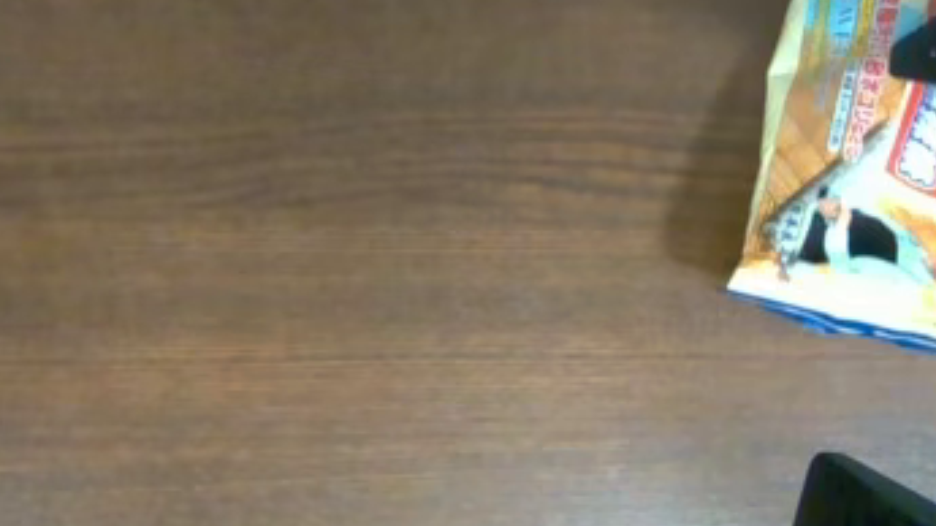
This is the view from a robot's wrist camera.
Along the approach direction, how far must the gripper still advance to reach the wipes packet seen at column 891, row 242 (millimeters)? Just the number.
237
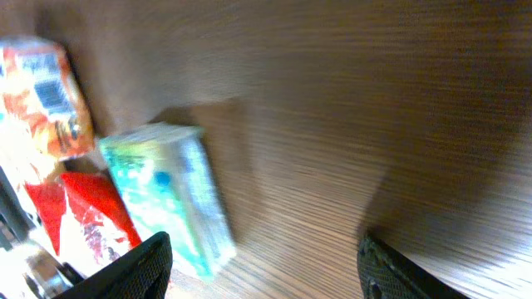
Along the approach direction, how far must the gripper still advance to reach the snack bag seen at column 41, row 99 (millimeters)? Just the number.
88
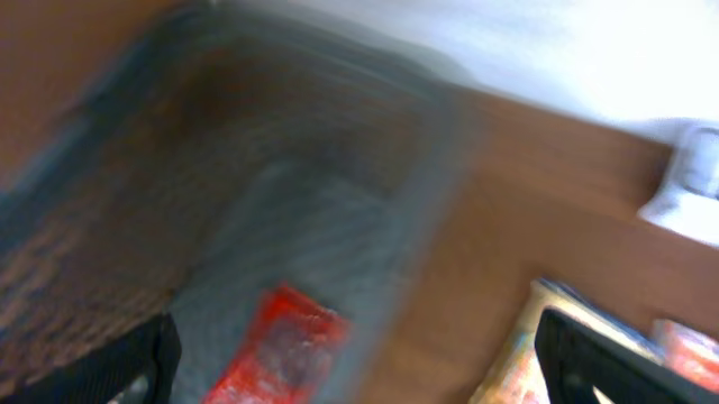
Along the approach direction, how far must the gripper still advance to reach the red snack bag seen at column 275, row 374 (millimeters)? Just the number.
239
